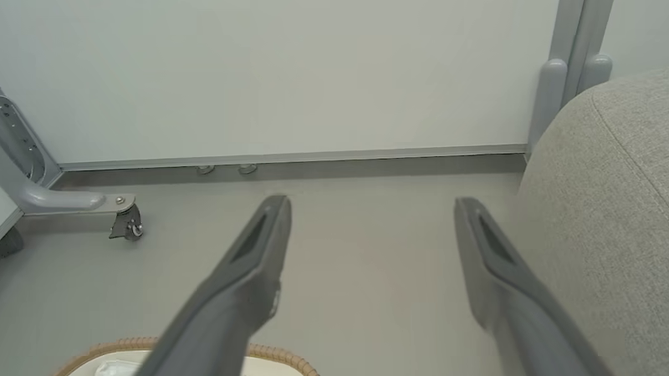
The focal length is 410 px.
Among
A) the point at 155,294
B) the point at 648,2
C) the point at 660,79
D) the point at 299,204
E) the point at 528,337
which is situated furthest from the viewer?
the point at 299,204

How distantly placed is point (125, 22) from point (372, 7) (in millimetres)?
382

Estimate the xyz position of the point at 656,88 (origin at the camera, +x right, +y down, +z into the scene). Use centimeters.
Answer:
(26.7, -8.2, 32.2)

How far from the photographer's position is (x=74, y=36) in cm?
66.4

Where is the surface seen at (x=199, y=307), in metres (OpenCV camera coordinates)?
(-0.025, 0.022, 0.078)

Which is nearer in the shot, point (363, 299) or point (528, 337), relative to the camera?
point (528, 337)

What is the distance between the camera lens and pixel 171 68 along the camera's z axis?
684 mm

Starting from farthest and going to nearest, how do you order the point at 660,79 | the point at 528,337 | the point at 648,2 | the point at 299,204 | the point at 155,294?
the point at 299,204, the point at 155,294, the point at 648,2, the point at 660,79, the point at 528,337

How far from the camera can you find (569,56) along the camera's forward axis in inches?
23.30

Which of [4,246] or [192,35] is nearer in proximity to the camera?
[192,35]

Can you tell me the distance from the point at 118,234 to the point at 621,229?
728 millimetres

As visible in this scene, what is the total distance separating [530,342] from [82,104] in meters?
0.856

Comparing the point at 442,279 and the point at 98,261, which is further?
the point at 98,261

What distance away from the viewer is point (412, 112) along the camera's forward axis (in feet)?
2.241

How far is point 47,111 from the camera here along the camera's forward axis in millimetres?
771

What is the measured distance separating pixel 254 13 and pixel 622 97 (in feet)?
1.607

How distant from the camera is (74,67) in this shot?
2.301 feet

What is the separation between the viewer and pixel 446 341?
536mm

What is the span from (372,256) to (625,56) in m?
0.489

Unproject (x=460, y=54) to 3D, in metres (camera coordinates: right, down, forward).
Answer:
(0.191, -0.202, 0.609)

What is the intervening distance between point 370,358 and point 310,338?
0.285ft

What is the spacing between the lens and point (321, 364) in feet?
1.776

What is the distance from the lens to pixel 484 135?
2.288 feet
